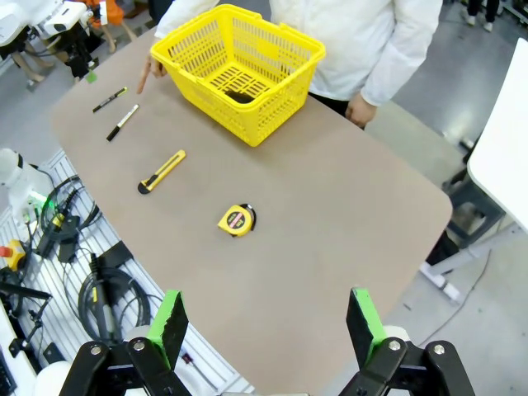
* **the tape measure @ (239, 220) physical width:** 0.07 m
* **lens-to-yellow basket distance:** 0.79 m
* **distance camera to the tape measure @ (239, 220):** 0.61 m
